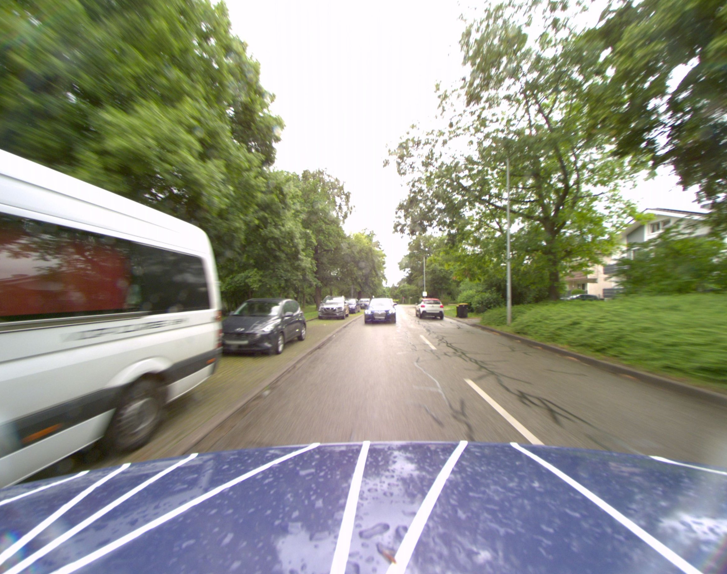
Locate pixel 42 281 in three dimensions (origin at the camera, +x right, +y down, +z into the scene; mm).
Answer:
(-2487, -43, 2270)

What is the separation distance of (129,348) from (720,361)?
8.49 metres

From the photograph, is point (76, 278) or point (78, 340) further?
point (76, 278)

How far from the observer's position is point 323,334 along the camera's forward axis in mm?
12352

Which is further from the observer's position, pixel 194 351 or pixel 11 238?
pixel 194 351

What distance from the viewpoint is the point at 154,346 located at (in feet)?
10.2

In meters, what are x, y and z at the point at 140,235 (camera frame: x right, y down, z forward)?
(-2.38, -0.54, 3.13)

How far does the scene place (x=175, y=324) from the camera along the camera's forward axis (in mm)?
3475

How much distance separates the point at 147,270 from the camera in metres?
3.12

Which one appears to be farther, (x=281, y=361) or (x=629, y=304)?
(x=629, y=304)

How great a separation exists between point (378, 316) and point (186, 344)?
14027 mm

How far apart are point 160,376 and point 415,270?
6692 centimetres

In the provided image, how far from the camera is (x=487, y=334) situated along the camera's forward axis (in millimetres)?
12982

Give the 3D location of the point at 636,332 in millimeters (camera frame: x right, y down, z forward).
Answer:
(6352, 1066, 6543)

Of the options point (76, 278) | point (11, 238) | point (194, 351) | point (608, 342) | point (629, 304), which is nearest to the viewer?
point (11, 238)

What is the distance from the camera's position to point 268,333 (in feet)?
24.3

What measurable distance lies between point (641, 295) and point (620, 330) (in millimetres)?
4800

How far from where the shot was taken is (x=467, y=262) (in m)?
18.5

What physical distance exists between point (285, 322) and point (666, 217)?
3803 cm

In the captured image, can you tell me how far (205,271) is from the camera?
13.9 feet

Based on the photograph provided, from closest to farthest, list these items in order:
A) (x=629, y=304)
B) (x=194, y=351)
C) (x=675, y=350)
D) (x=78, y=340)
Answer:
(x=78, y=340) → (x=194, y=351) → (x=675, y=350) → (x=629, y=304)

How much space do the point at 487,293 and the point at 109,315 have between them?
2473 cm

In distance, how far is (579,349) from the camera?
7604 millimetres
